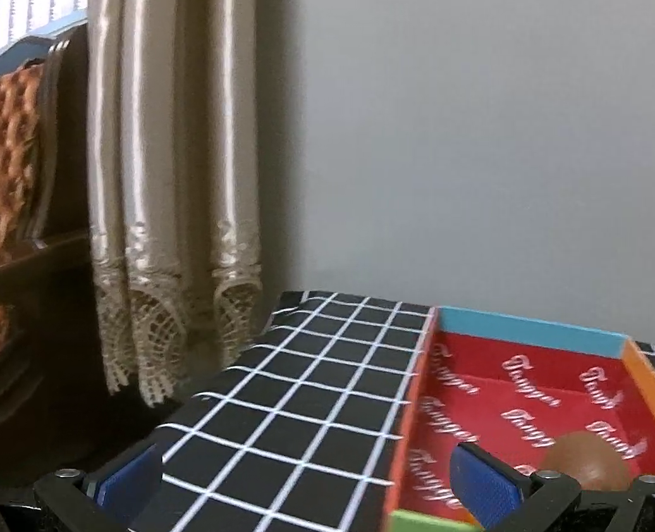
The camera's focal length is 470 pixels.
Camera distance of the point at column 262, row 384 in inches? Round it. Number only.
14
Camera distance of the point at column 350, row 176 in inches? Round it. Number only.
23
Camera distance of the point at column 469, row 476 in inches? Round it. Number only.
5
